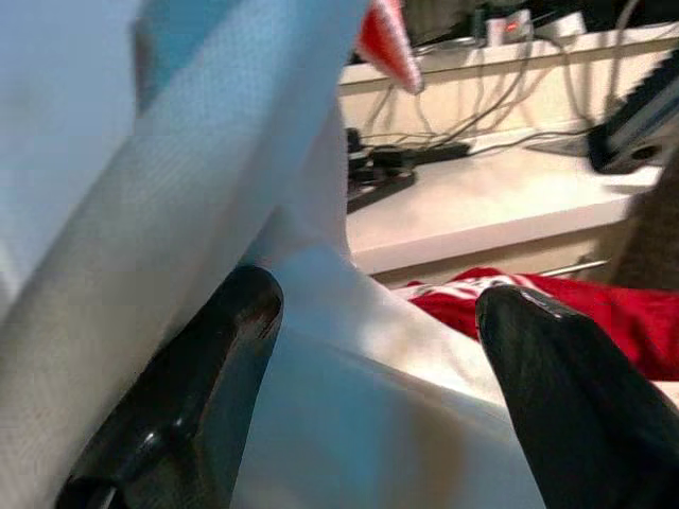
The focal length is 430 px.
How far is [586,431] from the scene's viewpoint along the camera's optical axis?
6.2 centimetres

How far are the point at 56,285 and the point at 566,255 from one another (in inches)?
26.80

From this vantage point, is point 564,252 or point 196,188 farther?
point 564,252

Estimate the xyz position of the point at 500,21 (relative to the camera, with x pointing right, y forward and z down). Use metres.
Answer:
(0.315, 0.867, -0.475)

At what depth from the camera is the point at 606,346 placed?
6.7cm

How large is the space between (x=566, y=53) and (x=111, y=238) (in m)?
1.080

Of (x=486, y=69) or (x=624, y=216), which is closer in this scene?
(x=624, y=216)

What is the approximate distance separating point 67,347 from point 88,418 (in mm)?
11

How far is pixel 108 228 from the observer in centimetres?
5.3

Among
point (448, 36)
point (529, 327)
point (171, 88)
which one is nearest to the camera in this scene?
point (171, 88)

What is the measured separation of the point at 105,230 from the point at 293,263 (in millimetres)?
63

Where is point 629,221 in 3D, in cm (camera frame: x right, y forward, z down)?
(40.2, 60.3, -4.9)

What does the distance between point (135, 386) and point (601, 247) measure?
0.696 metres

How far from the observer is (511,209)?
0.601 metres

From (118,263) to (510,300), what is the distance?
0.073m

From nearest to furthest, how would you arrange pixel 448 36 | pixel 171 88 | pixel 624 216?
pixel 171 88 → pixel 624 216 → pixel 448 36

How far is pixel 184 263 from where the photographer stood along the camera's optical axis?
58 millimetres

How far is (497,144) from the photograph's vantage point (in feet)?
2.887

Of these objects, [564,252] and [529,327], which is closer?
[529,327]

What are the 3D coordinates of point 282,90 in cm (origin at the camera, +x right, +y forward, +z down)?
(-0.8, 5.8, -2.2)

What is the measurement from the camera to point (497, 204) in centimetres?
63.0

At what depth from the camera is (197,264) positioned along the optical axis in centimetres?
6.1

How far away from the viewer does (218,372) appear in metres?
0.063
